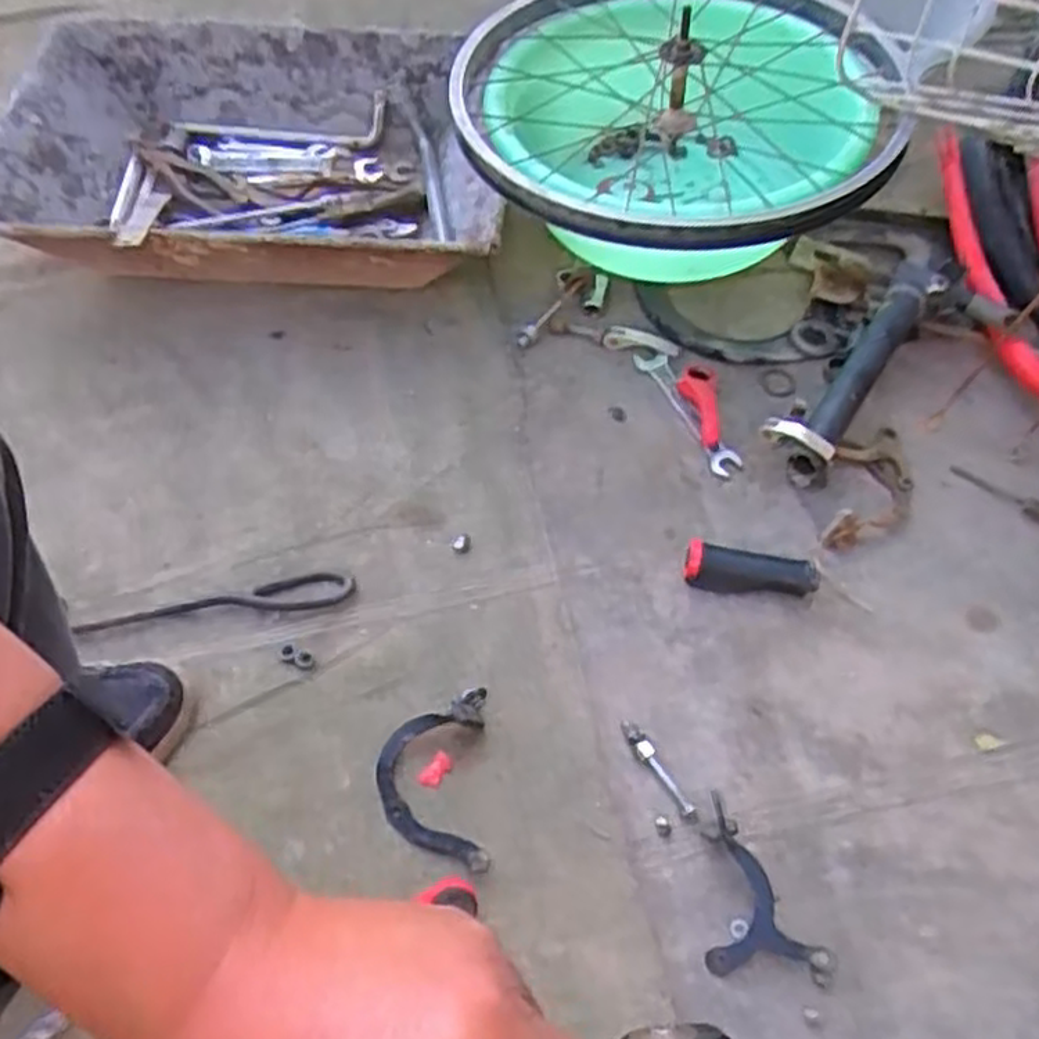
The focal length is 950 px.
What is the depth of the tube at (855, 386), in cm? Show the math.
Endpoints: (929, 263), (790, 480)
True span ≈ 22.6 cm
Span in pixels = √((929 - 790)² + (480 - 263)²) = 258 px
Distance = focal length × true span / span in pixels = 950 × 22.6 / 258 = 83.2 cm
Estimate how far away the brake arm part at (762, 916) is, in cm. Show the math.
Endpoints: (711, 797), (833, 971)
True span ≈ 14.3 cm
Span in pixels = √((833 - 711)² + (971 - 797)²) = 213 px
Distance = focal length × true span / span in pixels = 950 × 14.3 / 213 = 63.8 cm
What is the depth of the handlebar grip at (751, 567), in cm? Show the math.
Endpoints: (685, 560), (818, 587)
True span ≈ 11.0 cm
Span in pixels = √((818 - 685)² + (587 - 560)²) = 136 px
Distance = focal length × true span / span in pixels = 950 × 11.0 / 136 = 76.8 cm
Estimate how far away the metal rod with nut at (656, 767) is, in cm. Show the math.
Endpoints: (625, 722), (692, 823)
True span ≈ 8.8 cm
Span in pixels = √((692 - 625)² + (823 - 722)²) = 121 px
Distance = focal length × true span / span in pixels = 950 × 8.8 / 121 = 69.1 cm
